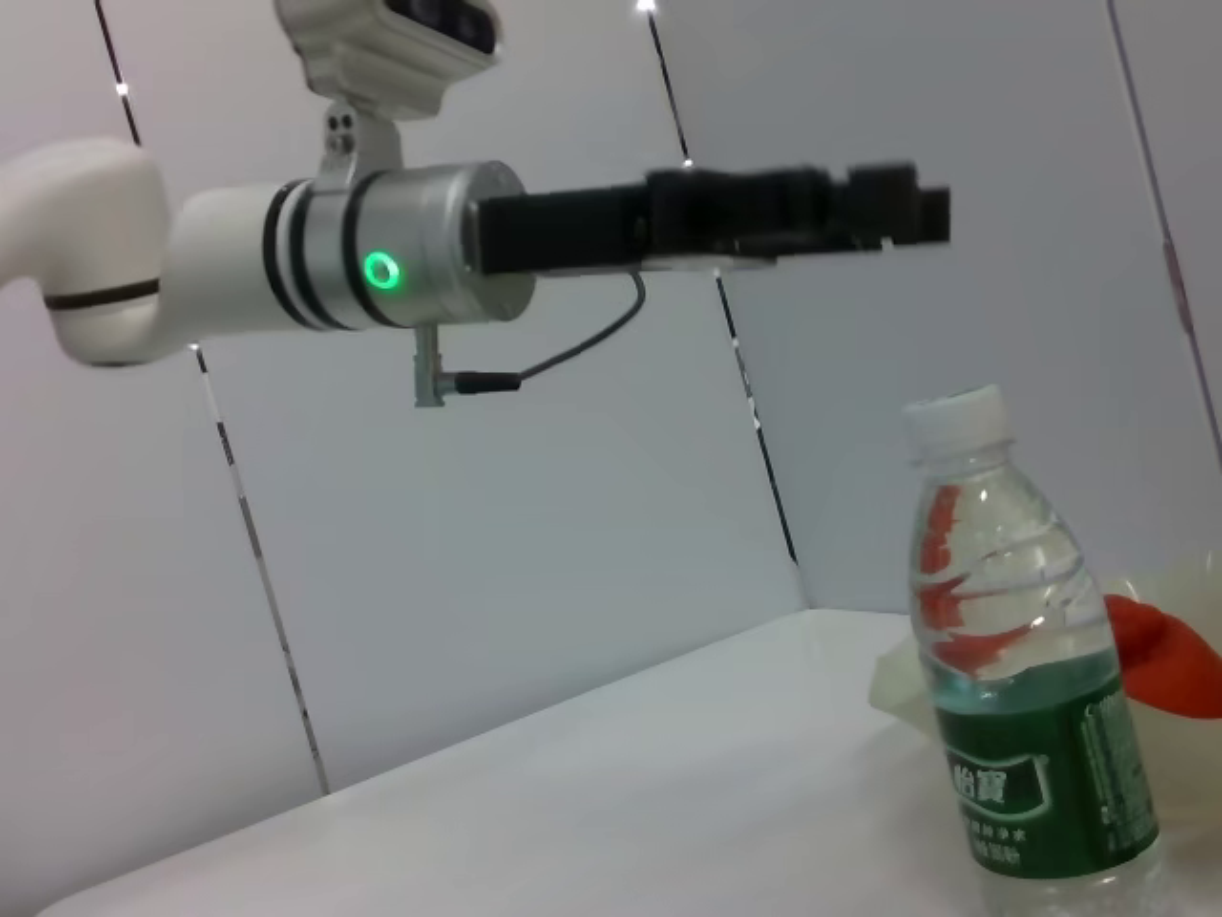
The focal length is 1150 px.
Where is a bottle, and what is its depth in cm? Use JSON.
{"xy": [1024, 705], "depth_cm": 35.2}
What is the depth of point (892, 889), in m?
0.437
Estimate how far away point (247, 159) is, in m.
0.800
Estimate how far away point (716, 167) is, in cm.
89.7
